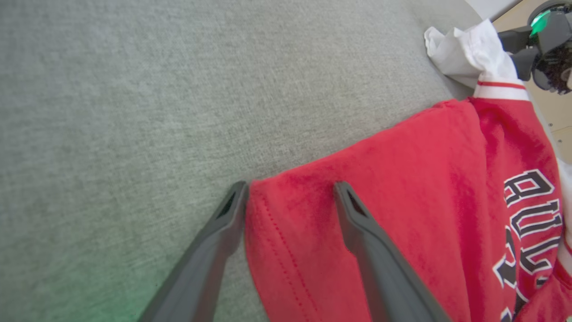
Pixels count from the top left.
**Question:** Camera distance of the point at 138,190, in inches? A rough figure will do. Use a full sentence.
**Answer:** The point at 138,190 has a depth from the camera of 3 inches.

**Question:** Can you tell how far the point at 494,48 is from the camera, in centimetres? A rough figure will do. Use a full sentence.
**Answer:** The distance between the lens and the point at 494,48 is 18 centimetres.

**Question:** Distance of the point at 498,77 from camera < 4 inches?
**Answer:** no

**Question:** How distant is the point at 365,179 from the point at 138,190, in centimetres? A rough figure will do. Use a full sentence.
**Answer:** A string stretched from the point at 138,190 to the point at 365,179 would measure 10 centimetres.

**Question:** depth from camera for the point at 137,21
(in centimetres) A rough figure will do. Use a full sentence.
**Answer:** The point at 137,21 sits 10 centimetres from the camera.

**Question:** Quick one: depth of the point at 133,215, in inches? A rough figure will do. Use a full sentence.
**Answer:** In this image, the depth of the point at 133,215 is roughly 3 inches.

